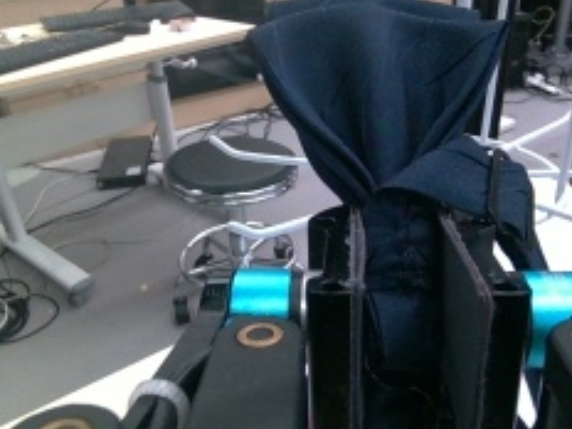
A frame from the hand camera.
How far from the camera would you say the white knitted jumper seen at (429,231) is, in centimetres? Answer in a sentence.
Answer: I can't tell, because I don't see any white knitted jumper.
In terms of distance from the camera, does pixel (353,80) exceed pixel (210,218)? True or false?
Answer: false
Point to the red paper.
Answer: I can't tell, because I don't see any red paper.
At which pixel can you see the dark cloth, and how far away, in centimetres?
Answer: (383,89), 9 cm
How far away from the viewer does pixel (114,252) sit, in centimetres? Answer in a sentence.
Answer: That's 178 cm.
